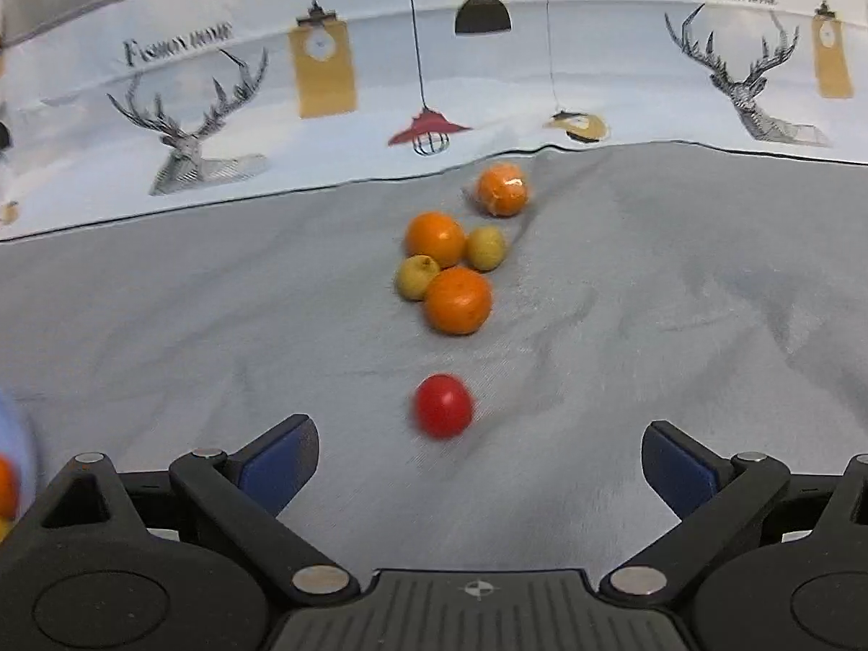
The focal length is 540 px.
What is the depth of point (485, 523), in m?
0.216
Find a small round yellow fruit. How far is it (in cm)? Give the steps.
Pixel: (419, 270)
Edge pixels: (401, 296), (427, 256)
Size in pixels = sqrt((427 - 401)^2 + (296 - 256)^2) = 48 px
True size: about 2.9 cm
Depth = focal length * true size / size in pixels = 540 * 2.9 / 48 = 32.6 cm
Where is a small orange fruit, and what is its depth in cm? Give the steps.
Pixel: (459, 299)
Edge pixels: (424, 300), (492, 300)
Size in pixels = 492 - 424 = 68 px
True size: about 3.7 cm
Depth = focal length * true size / size in pixels = 540 * 3.7 / 68 = 29.4 cm
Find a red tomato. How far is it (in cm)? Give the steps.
Pixel: (443, 404)
Edge pixels: (425, 379), (460, 432)
Size in pixels = sqrt((460 - 425)^2 + (432 - 379)^2) = 64 px
True size: about 3.0 cm
Depth = focal length * true size / size in pixels = 540 * 3.0 / 64 = 25.3 cm
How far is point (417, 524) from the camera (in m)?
0.216
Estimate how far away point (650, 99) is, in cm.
52.5
